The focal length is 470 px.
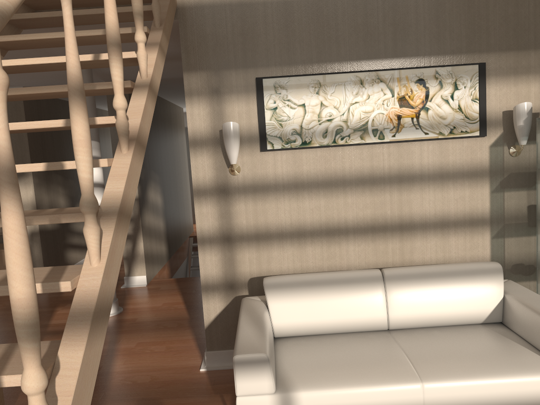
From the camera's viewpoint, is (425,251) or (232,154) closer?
(232,154)

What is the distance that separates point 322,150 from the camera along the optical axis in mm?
3177

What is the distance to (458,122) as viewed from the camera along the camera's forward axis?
3.15m

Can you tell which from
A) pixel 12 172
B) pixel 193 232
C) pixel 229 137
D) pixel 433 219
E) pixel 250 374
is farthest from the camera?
pixel 193 232

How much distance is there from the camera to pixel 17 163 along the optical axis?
541 cm

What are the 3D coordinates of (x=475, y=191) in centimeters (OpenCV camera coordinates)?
(142, -7, 322)

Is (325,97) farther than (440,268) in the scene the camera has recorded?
Yes

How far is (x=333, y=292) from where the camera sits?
281 cm

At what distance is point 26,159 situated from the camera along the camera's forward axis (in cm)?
540

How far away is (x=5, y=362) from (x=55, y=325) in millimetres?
3555

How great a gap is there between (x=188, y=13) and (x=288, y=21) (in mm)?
656

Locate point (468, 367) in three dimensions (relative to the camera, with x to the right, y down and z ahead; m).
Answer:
(0.97, 0.81, 2.29)

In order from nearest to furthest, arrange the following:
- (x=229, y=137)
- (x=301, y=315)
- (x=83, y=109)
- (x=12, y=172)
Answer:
(x=12, y=172), (x=83, y=109), (x=301, y=315), (x=229, y=137)

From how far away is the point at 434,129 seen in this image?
3.16 metres

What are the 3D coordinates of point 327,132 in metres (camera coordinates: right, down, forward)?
(0.39, -0.47, 3.15)

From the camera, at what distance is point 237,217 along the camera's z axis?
322 cm

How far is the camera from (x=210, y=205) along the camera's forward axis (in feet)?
10.5

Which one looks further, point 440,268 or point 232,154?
point 232,154

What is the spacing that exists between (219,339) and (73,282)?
212 centimetres

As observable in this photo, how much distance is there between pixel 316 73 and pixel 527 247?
190cm

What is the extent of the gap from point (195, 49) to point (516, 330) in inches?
103

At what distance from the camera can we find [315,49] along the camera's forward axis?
310 cm

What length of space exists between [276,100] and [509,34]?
1.61 meters
